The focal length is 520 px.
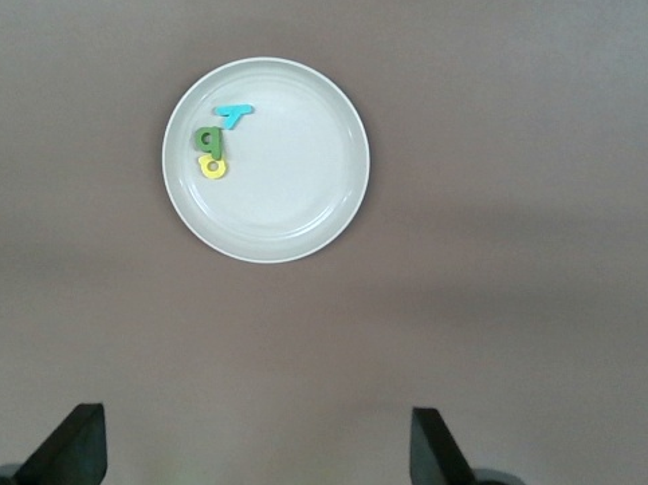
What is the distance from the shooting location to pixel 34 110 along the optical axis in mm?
488

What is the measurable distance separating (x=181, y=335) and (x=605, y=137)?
48.5cm

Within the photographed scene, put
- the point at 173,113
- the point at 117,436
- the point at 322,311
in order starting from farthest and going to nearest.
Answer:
the point at 117,436
the point at 322,311
the point at 173,113

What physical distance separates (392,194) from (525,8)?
210 millimetres

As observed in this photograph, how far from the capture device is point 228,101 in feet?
1.599

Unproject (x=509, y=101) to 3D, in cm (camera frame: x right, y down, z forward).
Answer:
(17.8, -13.7, 50.6)

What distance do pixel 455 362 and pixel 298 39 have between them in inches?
15.17

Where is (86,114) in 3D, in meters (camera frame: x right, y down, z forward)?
(-0.232, -0.125, 0.492)

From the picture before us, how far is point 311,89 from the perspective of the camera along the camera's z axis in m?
0.481

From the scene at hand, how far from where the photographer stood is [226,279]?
553 mm

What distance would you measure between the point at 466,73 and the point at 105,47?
1.124 ft

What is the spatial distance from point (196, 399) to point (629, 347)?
0.494m

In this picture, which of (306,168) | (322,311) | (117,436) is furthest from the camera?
(117,436)

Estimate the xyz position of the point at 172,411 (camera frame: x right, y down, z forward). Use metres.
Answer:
(-0.178, 0.199, 0.604)

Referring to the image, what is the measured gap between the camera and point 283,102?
490mm

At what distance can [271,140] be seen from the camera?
1.652ft

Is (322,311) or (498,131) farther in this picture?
(322,311)

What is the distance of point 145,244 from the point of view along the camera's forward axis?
537mm

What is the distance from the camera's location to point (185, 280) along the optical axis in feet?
1.810

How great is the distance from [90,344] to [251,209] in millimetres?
245

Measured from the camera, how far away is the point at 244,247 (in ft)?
1.732

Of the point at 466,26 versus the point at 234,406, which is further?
the point at 234,406

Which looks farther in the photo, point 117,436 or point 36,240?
point 117,436
